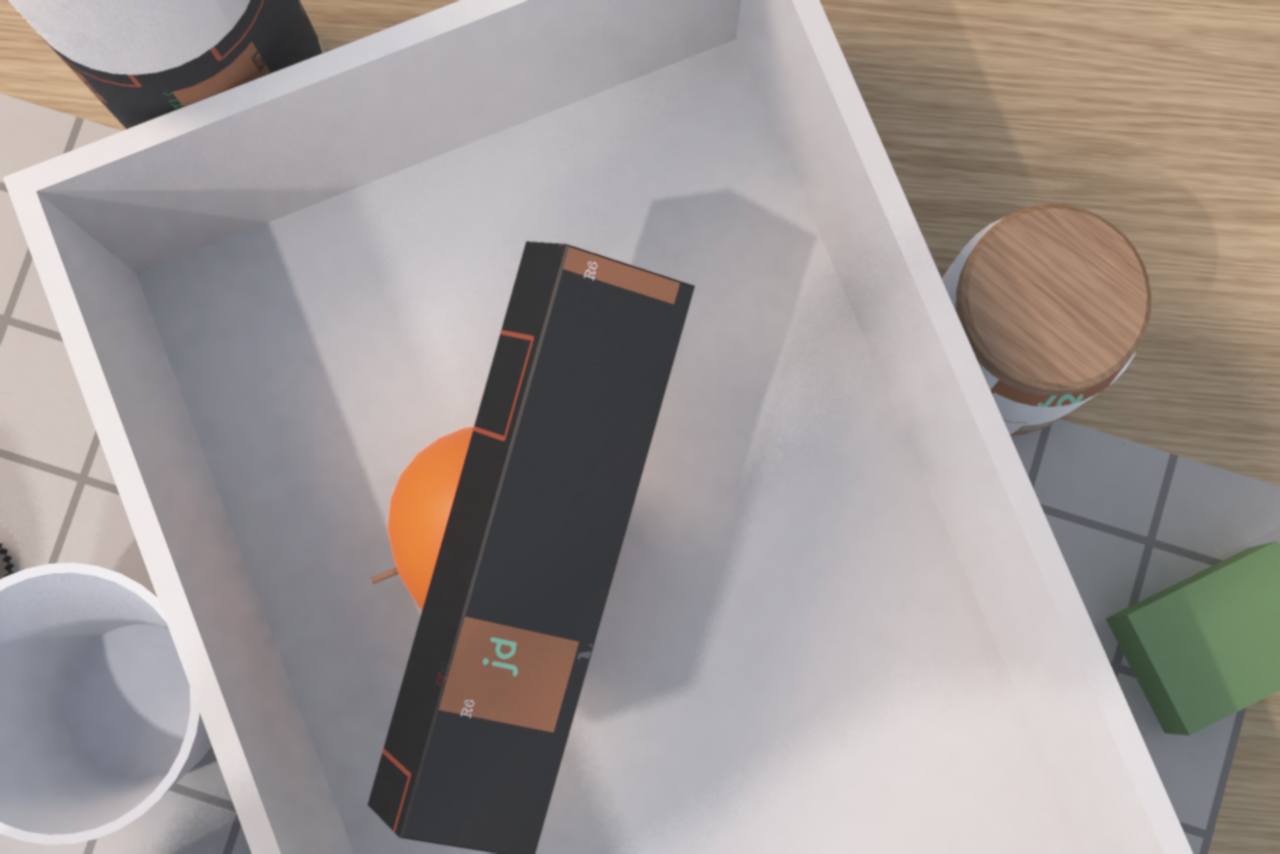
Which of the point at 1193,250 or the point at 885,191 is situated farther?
the point at 1193,250

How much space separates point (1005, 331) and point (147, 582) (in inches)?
12.75

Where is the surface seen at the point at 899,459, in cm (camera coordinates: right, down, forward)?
(9.6, 1.2, 68.9)

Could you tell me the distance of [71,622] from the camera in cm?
65.0

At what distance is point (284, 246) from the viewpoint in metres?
0.701

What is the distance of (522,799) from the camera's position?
58.4 centimetres

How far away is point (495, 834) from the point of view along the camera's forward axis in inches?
22.88

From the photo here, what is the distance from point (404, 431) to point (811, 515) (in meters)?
0.154

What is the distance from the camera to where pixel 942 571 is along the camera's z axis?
0.683m

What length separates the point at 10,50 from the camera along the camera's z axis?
716 millimetres

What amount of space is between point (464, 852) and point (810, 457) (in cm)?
19.1

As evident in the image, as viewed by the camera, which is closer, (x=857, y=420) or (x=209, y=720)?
(x=209, y=720)

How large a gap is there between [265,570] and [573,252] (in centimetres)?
19.5

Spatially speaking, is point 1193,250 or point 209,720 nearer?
point 209,720

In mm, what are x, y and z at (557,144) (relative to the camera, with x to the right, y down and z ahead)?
(-31, -107, 706)

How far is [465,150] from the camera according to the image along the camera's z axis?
0.706 m

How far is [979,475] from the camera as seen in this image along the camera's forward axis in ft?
1.958
